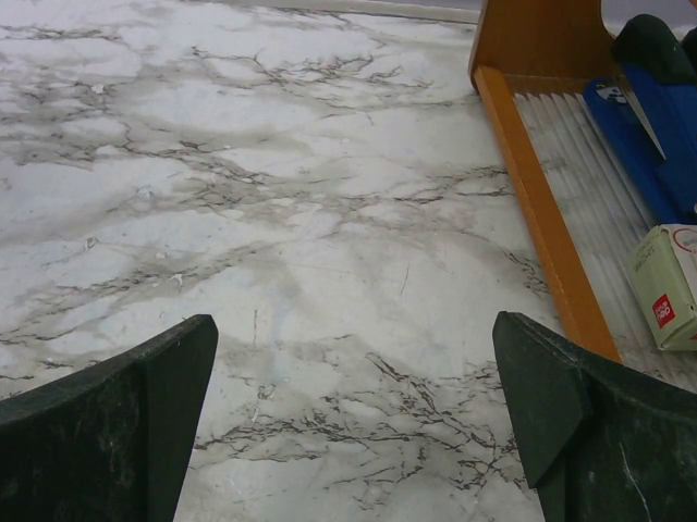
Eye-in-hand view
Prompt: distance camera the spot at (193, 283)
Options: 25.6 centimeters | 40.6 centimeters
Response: 25.6 centimeters

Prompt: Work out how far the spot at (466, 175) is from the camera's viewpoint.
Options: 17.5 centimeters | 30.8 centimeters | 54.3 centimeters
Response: 30.8 centimeters

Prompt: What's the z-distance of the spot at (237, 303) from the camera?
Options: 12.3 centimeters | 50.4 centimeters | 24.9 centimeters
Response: 24.9 centimeters

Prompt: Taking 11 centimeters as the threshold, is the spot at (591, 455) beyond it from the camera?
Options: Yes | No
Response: No

